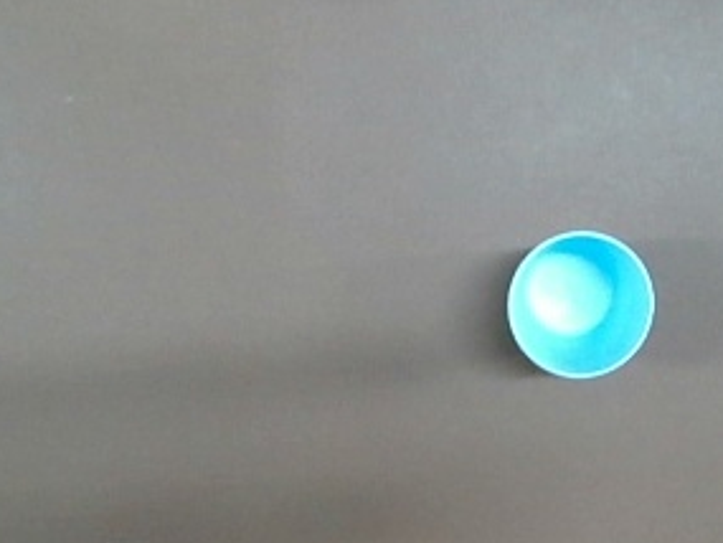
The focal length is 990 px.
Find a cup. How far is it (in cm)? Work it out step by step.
Location: (579, 293)
Endpoints: (580, 232), (580, 379)
Apparent size = 379 - 232 = 147 px
True size ≈ 8.2 cm
Depth = focal length · true size / apparent size = 990 · 8.2 / 147 = 55.2 cm
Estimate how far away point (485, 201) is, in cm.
58.0
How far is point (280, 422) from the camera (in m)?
0.61
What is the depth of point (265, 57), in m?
0.56
